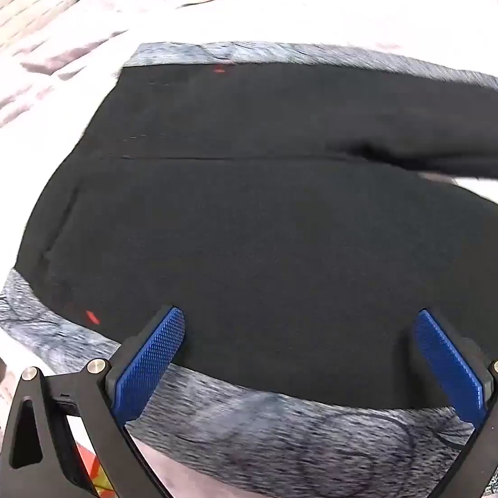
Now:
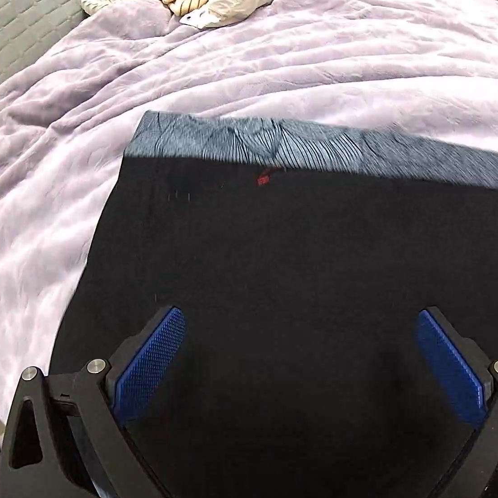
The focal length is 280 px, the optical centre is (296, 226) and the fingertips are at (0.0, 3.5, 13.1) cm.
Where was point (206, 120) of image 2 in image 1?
[184, 43]
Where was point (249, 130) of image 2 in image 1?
[215, 46]
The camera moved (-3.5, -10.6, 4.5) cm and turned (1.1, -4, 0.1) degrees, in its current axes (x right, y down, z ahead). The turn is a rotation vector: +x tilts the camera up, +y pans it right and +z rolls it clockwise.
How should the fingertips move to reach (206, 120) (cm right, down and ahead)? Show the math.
Same point in image 1: (184, 43)
Lens distortion: too large to triangulate
Depth ≈ 22.6 cm
Right of the camera ≈ -8.0 cm
Down from the camera ≈ -9.4 cm
From the fingertips = (right, down, depth) - fingertips = (-8.0, -9.4, 22.6) - (0.0, 3.5, 13.1) = (-8.0, -12.9, 9.5) cm
Between the fingers? no
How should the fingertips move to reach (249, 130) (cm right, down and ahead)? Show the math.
Same point in image 1: (215, 46)
Lens distortion: too large to triangulate
Depth ≈ 21.4 cm
Right of the camera ≈ -3.8 cm
Down from the camera ≈ -7.8 cm
From the fingertips = (right, down, depth) - fingertips = (-3.8, -7.8, 21.4) - (0.0, 3.5, 13.1) = (-3.8, -11.3, 8.3) cm
Between the fingers? no
